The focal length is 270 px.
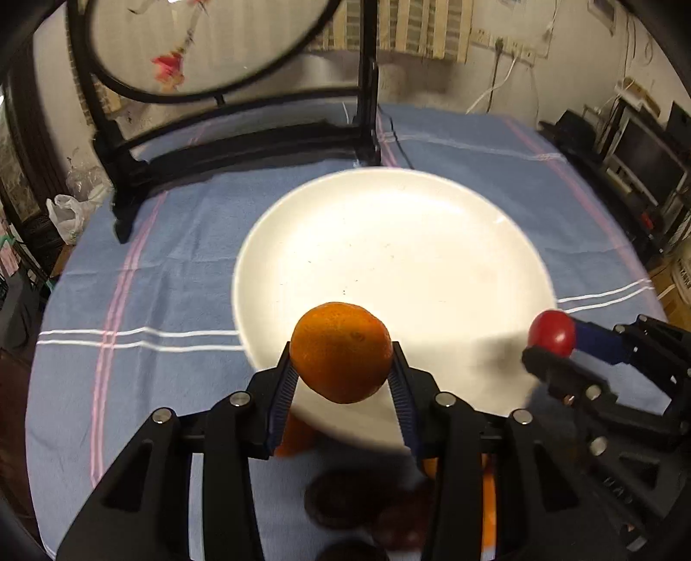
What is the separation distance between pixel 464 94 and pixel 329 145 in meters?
0.911

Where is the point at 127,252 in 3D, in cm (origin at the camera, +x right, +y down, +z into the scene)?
(-26.2, -3.8, 24.5)

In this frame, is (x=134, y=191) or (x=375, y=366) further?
(x=134, y=191)

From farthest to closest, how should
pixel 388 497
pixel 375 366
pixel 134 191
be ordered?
pixel 134 191
pixel 388 497
pixel 375 366

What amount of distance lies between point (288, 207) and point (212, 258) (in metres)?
0.090

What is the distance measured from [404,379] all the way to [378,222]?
0.618 ft

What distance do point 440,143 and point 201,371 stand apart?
1.455 ft

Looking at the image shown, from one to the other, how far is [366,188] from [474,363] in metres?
0.193

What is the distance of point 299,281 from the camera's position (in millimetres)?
213

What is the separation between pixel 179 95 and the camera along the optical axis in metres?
0.198

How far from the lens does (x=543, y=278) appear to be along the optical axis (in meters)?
0.182

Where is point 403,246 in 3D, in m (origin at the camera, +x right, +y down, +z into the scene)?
(0.056, -0.034, 0.236)

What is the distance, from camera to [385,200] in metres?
0.260

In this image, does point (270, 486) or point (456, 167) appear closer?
point (270, 486)

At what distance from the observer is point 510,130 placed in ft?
1.401

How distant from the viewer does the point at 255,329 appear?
0.165 m

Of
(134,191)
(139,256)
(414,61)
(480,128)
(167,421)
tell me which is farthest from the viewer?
(414,61)

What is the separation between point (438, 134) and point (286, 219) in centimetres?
33.3

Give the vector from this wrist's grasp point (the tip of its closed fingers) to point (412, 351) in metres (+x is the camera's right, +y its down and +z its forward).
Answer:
(0.051, 0.013, 0.050)

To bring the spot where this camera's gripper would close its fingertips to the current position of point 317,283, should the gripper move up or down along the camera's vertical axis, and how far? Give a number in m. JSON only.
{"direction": "up", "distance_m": 0.035}

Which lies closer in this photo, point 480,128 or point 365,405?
point 365,405

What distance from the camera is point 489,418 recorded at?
6.7 cm

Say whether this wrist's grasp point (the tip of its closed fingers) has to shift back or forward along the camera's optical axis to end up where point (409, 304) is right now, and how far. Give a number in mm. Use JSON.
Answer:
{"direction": "forward", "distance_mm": 72}

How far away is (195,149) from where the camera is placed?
0.876 ft

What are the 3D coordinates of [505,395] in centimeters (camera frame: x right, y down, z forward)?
(10.8, 7.4, 13.9)

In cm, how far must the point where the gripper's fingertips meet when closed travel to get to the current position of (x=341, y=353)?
3.9

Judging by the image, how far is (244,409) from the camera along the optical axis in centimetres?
6.8
